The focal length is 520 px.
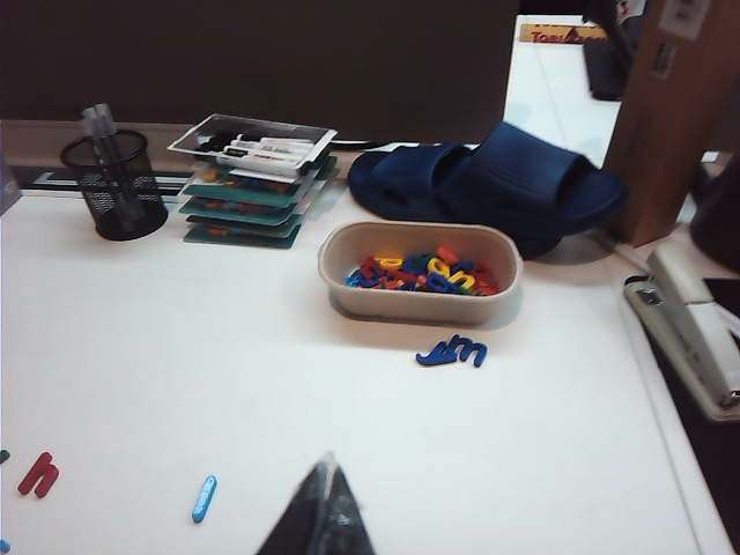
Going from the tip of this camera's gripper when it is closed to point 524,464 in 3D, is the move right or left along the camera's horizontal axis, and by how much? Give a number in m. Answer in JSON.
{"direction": "right", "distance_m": 0.118}

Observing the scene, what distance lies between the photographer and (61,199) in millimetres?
696

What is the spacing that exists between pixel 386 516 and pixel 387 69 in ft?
1.808

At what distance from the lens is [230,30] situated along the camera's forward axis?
67.7 centimetres

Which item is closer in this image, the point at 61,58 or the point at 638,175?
the point at 638,175

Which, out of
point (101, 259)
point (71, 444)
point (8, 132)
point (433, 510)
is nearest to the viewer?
point (433, 510)

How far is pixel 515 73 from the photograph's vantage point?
3.308 ft

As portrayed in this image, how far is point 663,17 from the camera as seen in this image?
46.5cm

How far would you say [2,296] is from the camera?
0.550m

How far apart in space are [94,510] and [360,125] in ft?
1.856

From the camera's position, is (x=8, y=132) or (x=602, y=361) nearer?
(x=602, y=361)

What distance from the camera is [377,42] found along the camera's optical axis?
67.6 centimetres

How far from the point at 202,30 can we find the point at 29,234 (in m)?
0.332

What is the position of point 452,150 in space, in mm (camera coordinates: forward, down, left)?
(617, -147, -89)

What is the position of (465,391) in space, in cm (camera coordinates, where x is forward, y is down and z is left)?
(44.1, 9.7, -7.4)

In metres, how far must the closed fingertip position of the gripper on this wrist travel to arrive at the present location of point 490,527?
0.302

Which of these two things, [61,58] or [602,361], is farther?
[61,58]

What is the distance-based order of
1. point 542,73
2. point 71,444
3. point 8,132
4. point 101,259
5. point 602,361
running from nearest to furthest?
point 71,444 < point 602,361 < point 101,259 < point 8,132 < point 542,73

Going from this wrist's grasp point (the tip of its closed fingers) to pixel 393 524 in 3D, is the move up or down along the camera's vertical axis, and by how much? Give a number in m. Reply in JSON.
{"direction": "down", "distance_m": 0.131}

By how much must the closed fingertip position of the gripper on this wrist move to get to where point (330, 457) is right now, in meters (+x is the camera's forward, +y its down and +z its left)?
(0.302, 0.100, 0.026)

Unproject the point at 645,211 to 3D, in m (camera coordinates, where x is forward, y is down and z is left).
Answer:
(0.552, -0.068, -0.281)

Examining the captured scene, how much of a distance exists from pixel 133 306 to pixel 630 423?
1.533 feet

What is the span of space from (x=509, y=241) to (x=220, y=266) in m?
0.310

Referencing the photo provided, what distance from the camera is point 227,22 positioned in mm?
670

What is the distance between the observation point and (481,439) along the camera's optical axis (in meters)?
0.406

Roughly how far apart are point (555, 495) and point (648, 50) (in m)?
0.403

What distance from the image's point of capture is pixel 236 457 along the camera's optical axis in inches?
15.77
